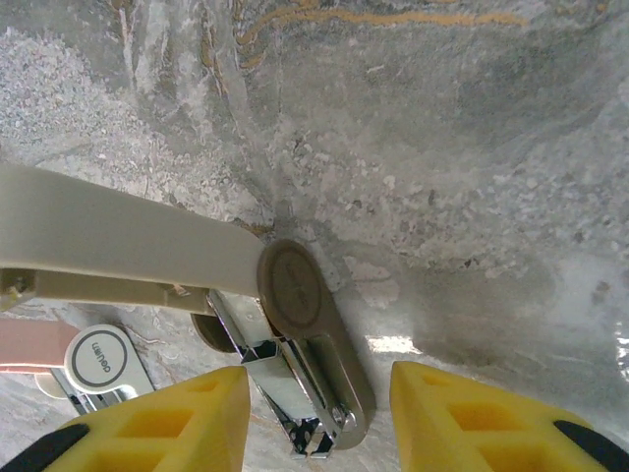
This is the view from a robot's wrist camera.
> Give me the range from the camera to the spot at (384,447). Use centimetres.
About 11.7 cm.
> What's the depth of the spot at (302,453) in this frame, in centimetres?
About 10.6 cm.
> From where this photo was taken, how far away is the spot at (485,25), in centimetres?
About 7.6 cm.
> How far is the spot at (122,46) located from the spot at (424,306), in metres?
About 0.118 m.
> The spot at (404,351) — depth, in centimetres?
About 10.5 cm.
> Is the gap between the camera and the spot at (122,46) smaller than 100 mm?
No.
